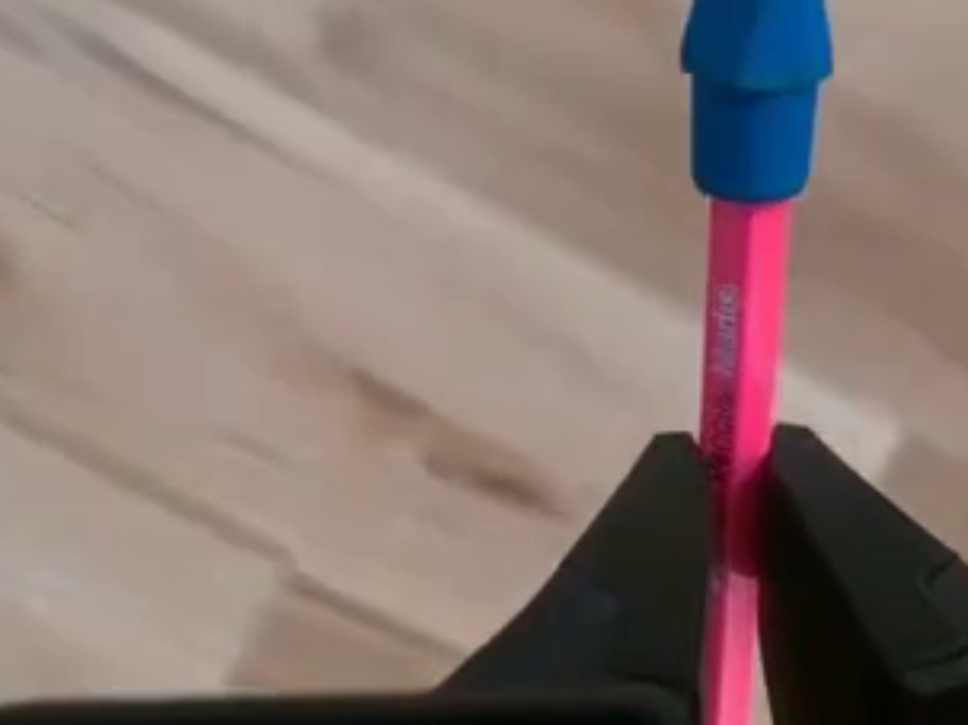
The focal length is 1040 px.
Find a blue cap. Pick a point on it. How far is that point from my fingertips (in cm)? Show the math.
Where the fingertips would meet: at (724, 465), depth: about 10.9 cm
Blue cap: at (755, 39), depth: about 8.7 cm
Forward = object depth - fingertip depth = 8.7 - 10.9 = -2.2 cm
Right of the fingertips: about 0.1 cm
Down from the fingertips: about -3.9 cm
Total distance = sqrt(forward^2 + right^2 + down^2) = sqrt((-2.2)^2 + 0.1^2 + (-3.9)^2) = 4.5 cm
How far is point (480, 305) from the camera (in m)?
0.215
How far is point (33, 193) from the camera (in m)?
0.216
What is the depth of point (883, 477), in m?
0.216
